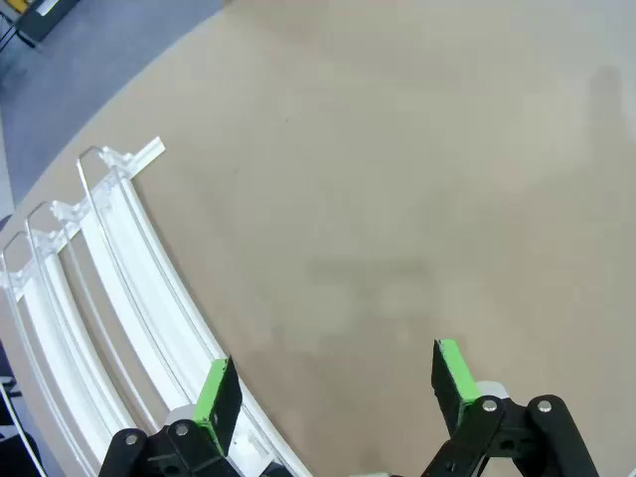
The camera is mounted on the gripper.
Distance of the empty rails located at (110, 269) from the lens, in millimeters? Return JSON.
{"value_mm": 270}

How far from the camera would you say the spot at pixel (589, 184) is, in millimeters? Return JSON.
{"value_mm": 229}

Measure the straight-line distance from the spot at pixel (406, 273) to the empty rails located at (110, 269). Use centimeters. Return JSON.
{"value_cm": 24.1}

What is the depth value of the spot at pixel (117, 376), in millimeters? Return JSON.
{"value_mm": 259}

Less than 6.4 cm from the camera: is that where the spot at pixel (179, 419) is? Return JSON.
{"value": false}

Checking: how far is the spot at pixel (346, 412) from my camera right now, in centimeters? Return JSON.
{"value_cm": 23.6}

